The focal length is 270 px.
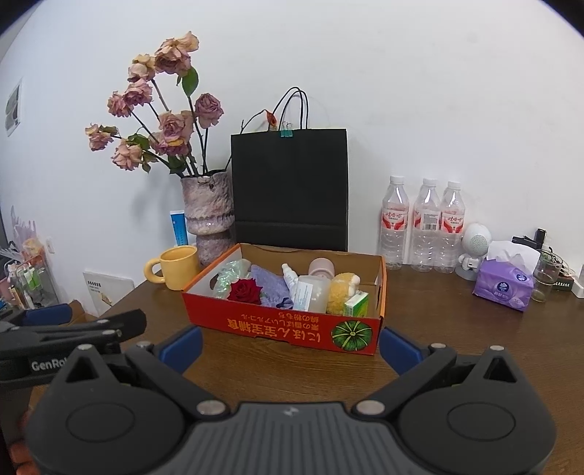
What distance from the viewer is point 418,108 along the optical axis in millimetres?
516

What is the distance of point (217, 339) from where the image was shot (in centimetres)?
43.6

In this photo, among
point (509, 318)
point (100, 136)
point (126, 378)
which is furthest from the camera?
point (100, 136)

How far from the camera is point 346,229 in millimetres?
564

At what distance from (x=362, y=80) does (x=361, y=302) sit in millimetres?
510

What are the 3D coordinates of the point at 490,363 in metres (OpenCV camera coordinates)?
(0.065, 0.033, 0.067)

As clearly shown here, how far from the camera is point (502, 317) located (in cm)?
42.4

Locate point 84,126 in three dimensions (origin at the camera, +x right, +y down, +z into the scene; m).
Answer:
(-0.851, -0.560, 0.758)

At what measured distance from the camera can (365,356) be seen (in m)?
0.387

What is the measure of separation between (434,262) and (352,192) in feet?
0.904

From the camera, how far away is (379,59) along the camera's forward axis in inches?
19.19

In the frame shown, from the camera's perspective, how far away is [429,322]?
448mm

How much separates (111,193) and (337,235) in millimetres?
866

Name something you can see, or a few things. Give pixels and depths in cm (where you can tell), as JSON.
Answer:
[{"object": "purple cloth", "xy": [270, 285], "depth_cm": 51.8}, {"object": "green carton", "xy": [357, 305], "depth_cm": 39.9}, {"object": "clear bottle", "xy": [310, 292]}, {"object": "yellow sponge-like ball", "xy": [341, 289], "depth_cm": 46.1}, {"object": "pink cup", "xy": [321, 267], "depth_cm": 55.6}]

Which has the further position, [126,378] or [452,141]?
[452,141]

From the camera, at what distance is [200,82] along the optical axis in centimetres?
61.0

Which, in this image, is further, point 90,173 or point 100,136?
point 90,173

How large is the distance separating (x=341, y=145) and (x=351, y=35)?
32.5 centimetres
